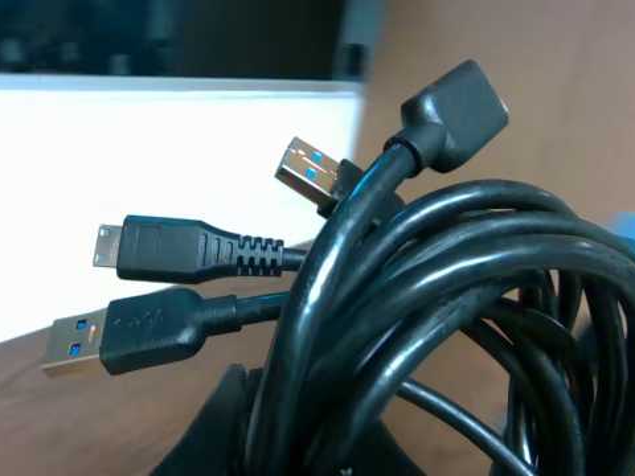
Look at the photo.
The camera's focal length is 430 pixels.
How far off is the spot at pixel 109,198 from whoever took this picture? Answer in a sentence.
The spot at pixel 109,198 lies at roughly 26.1 inches from the camera.

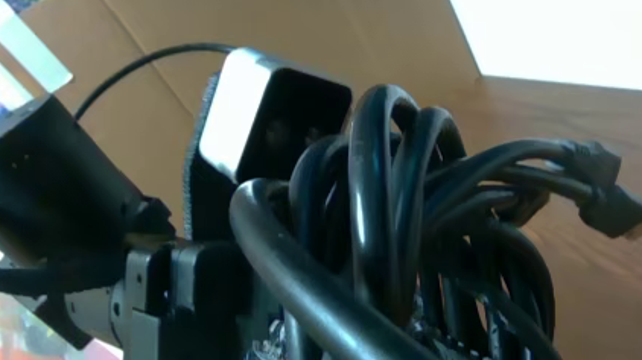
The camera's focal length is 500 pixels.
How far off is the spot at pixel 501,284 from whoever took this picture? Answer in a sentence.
The spot at pixel 501,284 lies at roughly 5.1 inches from the camera.

